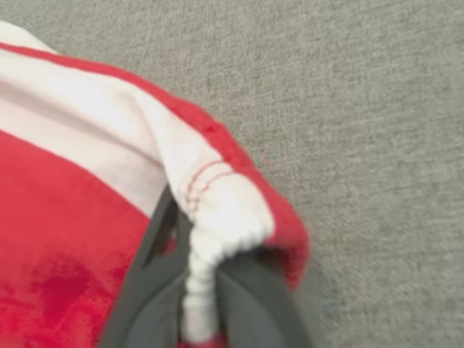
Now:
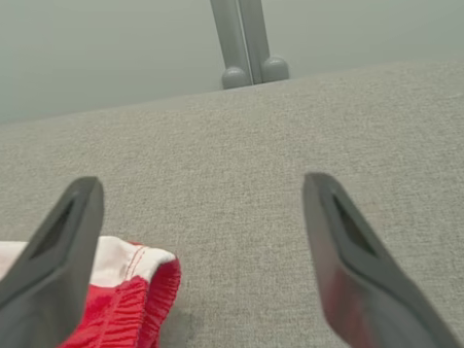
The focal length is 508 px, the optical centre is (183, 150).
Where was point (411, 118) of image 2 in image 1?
out of view
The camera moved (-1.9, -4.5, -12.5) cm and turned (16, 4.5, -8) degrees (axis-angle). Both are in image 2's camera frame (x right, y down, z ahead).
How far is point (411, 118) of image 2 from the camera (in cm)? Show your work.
In image 1: out of view, so can't triangulate
Estimated depth: about 34.4 cm
